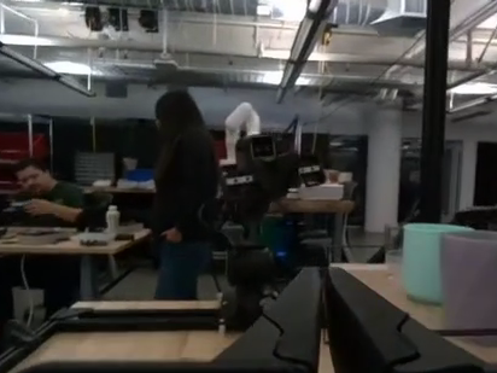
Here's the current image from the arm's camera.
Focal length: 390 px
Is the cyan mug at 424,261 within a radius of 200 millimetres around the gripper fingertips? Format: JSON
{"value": false}

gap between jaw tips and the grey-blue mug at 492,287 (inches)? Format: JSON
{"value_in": 11.7}

